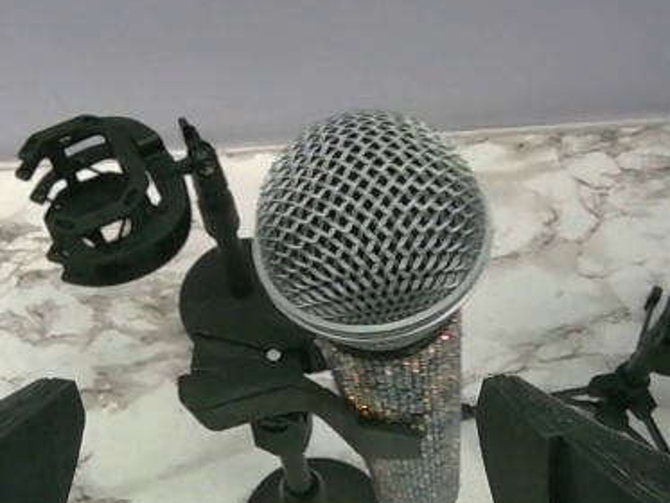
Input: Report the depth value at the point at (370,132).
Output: 15.0 cm.
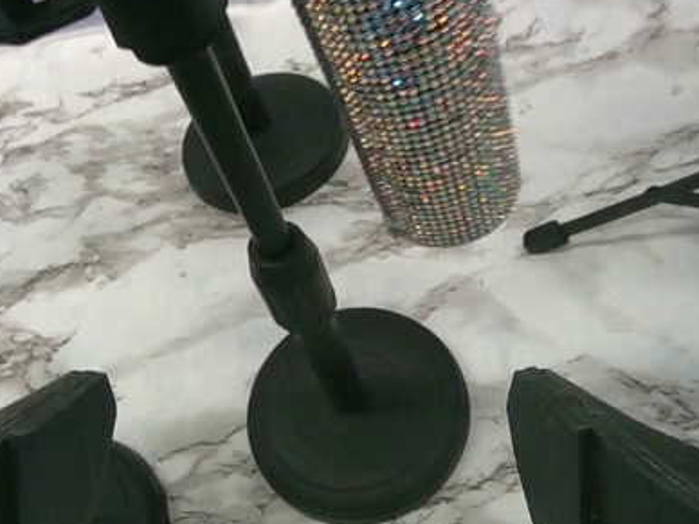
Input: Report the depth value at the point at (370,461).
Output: 32.1 cm.
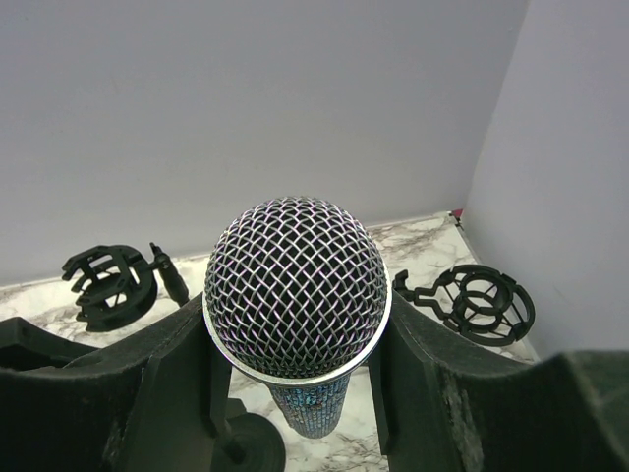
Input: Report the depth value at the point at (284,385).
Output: 9.7 cm.
